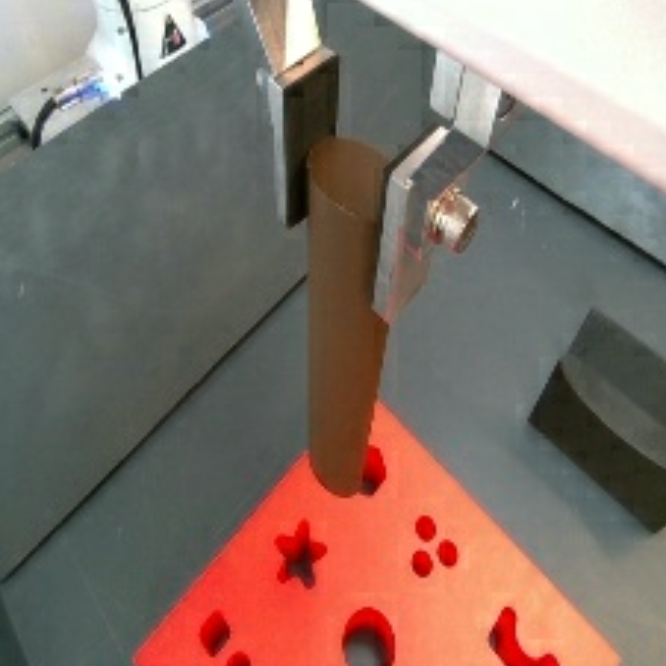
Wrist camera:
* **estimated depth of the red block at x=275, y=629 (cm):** 31.1
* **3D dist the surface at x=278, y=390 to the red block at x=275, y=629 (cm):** 18.1
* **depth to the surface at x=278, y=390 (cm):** 45.5
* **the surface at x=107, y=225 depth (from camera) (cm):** 40.2
